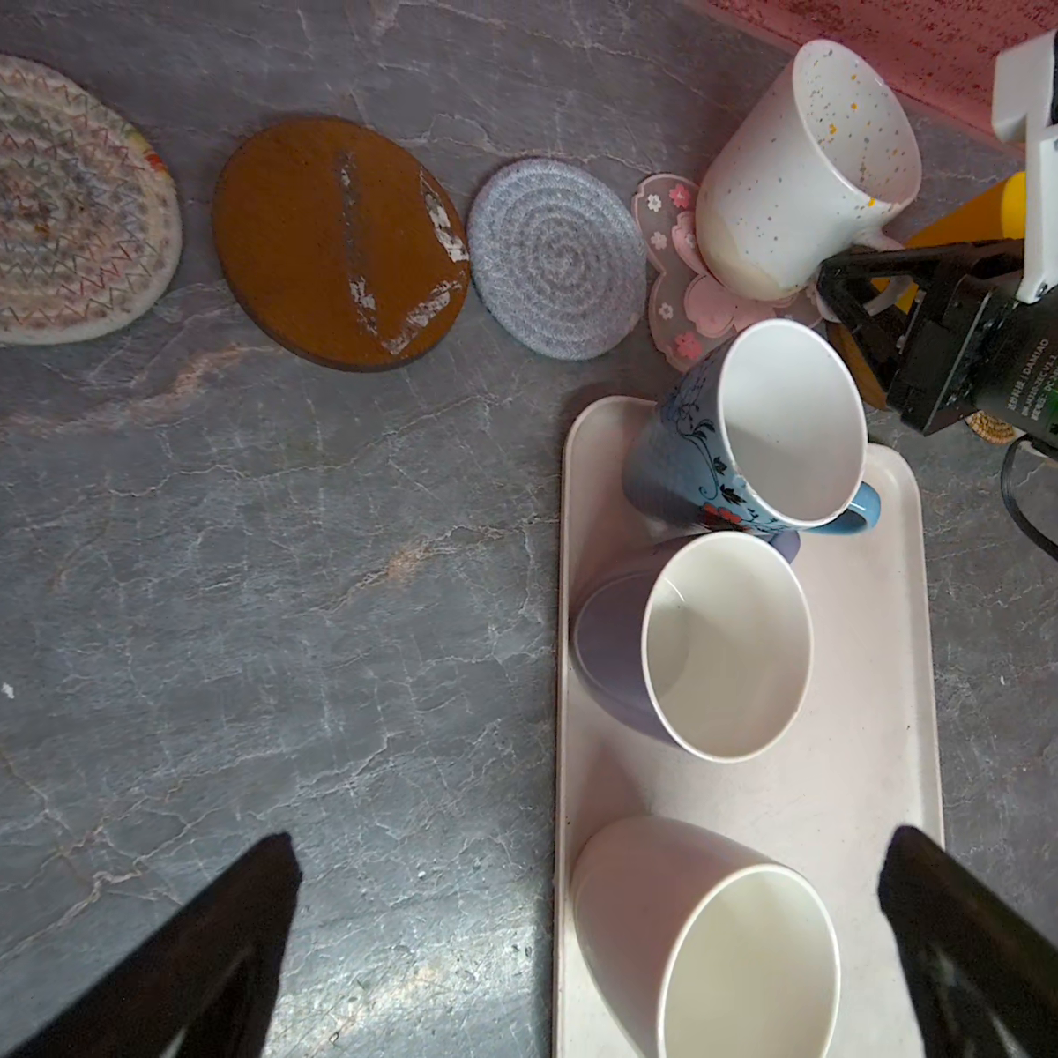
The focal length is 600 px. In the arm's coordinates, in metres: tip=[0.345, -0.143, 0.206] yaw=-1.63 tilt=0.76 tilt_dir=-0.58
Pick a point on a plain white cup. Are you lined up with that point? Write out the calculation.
Plain white cup: pixel (810, 178)
Where the gripper would land, going straight down: (404, 716)
Error right in the picture ≈ 0.160 m
Error up in the picture ≈ 0.234 m
Picture right, in the arm's axes = (cos(yaw), sin(yaw)) = (cos(-1.63), sin(-1.63)) = (-0.059, -0.998)
Picture up, in the arm's axes = (-sin(yaw), cos(yaw)) = (0.998, -0.059)
Move = error right * picture right + error up * picture up = 0.160 * (-0.059, -0.998) + 0.234 * (0.998, -0.059) = (0.224, -0.173) m
Goal = tip + move = (0.345, -0.143) + (0.224, -0.173) = (0.569, -0.316) m
Length of the move = sqrt(0.224^2 + (-0.173)^2) = 0.283 m
Lined up (within 0.02 m)? 0.283 >= 0.02, so no
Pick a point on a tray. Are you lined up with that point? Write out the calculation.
Tray: pixel (816, 802)
Where the gripper would land, going straight down: (404, 716)
Error right in the picture ≈ 0.245 m
Error up in the picture ≈ -0.061 m
Picture right, in the arm's axes = (cos(yaw), sin(yaw)) = (cos(-1.63), sin(-1.63)) = (-0.059, -0.998)
Picture up, in the arm's axes = (-sin(yaw), cos(yaw)) = (0.998, -0.059)
Move = error right * picture right + error up * picture up = 0.245 * (-0.059, -0.998) + (-0.061) * (0.998, -0.059) = (-0.075, -0.241) m
Goal = tip + move = (0.345, -0.143) + (-0.075, -0.241) = (0.270, -0.384) m
Length of the move = sqrt((-0.075)^2 + (-0.241)^2) = 0.252 m
Lined up (within 0.02 m)? 0.252 >= 0.02, so no
